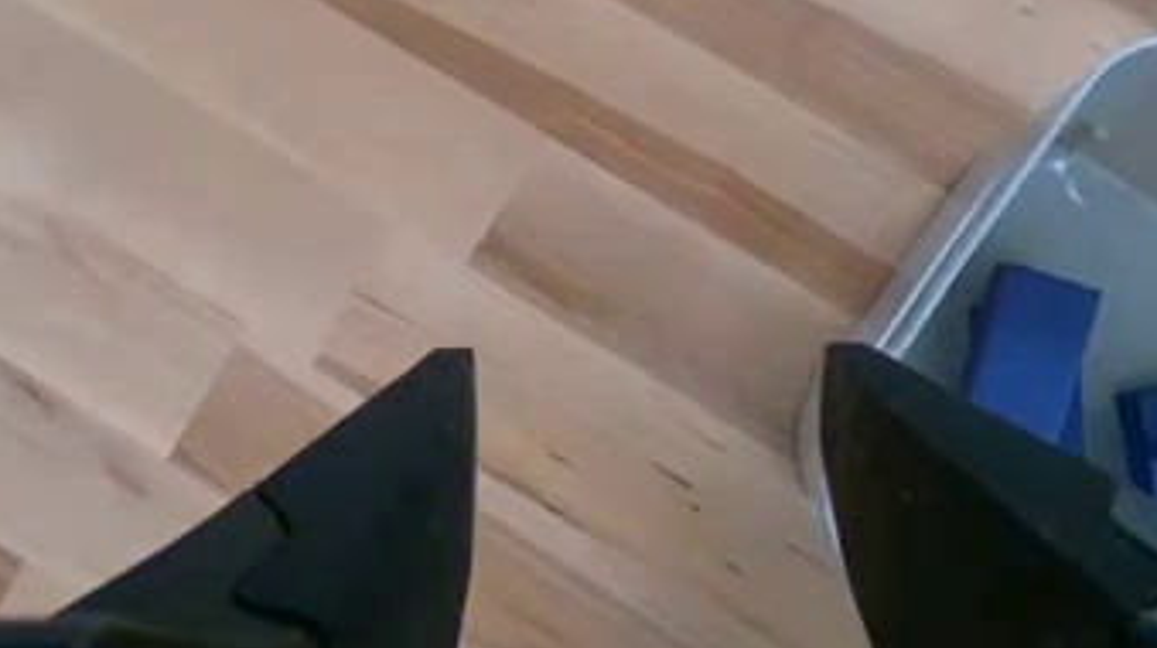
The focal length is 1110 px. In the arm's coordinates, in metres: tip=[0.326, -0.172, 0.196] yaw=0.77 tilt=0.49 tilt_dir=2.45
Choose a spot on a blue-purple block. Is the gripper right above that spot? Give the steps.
Blue-purple block: pixel (1032, 322)
Going straight down, the gripper lands at: (641, 359)
Gap right in the picture ≈ 0.100 m
Gap up in the picture ≈ 0.010 m
Picture right, in the arm's axes = (cos(yaw), sin(yaw)) = (cos(0.77), sin(0.77)) = (0.718, 0.696)
Picture up, in the arm's axes = (-sin(yaw), cos(yaw)) = (-0.696, 0.718)
Move = gap right × picture right + gap up × picture up = 0.100 × (0.718, 0.696) + 0.010 × (-0.696, 0.718) = (0.065, 0.077) m
New position = tip + move = (0.326, -0.172) + (0.065, 0.077) = (0.391, -0.095) m
Length of the move = √(0.065² + 0.077²) = 0.101 m
Lined up (within 0.02 m)? 0.101 ≥ 0.02, so no
